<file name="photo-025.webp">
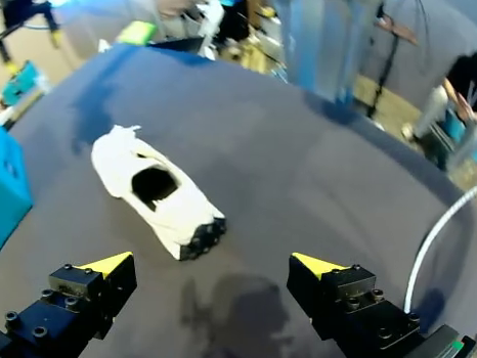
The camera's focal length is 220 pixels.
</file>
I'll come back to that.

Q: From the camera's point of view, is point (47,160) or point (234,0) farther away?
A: Point (234,0).
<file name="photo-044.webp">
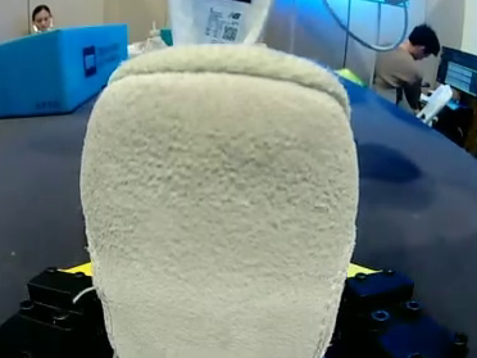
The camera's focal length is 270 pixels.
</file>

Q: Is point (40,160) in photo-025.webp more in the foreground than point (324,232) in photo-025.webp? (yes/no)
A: No.
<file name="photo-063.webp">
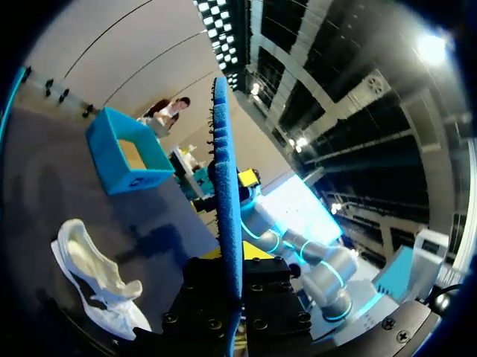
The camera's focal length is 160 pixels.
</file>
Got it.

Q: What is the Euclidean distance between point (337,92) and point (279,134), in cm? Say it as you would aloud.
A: Three hundred sixty centimetres.
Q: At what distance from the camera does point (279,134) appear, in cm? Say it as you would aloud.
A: Six hundred forty-seven centimetres.
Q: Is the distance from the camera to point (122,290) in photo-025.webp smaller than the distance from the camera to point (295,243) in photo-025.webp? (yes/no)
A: Yes.
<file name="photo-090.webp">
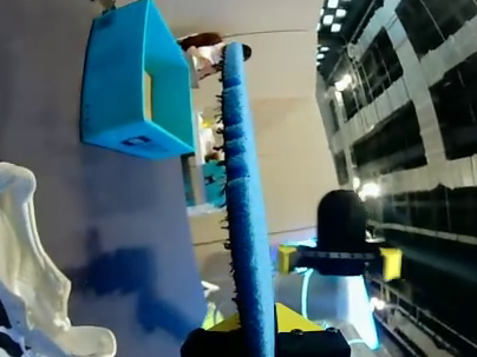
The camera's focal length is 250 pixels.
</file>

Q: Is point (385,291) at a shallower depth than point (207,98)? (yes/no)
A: No.
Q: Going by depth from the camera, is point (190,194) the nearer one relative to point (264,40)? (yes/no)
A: Yes.
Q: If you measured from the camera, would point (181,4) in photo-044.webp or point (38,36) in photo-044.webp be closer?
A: Point (181,4) in photo-044.webp.
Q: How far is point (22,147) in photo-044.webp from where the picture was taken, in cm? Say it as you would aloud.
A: Twenty-six centimetres.
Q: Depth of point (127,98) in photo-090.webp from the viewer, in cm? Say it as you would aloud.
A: Thirty-nine centimetres.
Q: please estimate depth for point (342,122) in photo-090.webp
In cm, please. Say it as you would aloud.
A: Six hundred twenty-seven centimetres.
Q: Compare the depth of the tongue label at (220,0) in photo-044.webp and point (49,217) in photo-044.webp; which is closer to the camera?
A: The tongue label at (220,0) in photo-044.webp.
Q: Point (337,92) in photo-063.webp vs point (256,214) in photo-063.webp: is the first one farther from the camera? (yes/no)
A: Yes.
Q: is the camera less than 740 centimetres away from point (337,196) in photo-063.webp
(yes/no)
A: Yes.
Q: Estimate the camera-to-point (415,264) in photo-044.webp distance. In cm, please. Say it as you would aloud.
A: Fifteen centimetres.
